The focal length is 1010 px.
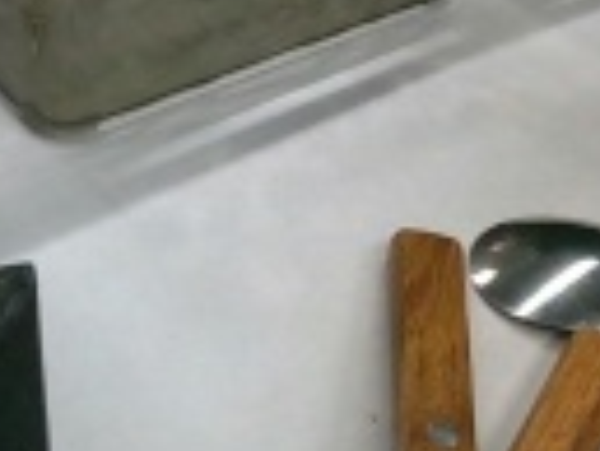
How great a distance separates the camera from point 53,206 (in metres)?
0.217

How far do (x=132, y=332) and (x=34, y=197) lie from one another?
42 mm

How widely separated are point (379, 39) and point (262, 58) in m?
0.043

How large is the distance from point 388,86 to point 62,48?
9.6cm

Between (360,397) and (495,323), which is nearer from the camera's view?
(360,397)

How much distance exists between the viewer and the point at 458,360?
7.55 inches

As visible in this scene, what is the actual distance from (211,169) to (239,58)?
0.036 m

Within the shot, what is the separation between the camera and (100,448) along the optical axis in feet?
0.582

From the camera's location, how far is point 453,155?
0.260 metres

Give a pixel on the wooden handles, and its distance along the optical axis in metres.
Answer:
[430, 397], 0.183 metres

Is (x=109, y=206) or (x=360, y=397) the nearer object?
(x=360, y=397)

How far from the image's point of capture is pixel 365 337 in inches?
8.25

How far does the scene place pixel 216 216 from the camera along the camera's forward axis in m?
0.225

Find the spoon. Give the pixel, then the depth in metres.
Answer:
(583,276), 0.234 metres

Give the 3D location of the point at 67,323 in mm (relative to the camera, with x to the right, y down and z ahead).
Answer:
(-45, 19, 195)

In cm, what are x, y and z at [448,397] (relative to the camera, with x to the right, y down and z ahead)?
(2.7, 3.2, 18.3)

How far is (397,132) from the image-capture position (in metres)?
0.262

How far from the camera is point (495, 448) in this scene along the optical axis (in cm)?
19.6
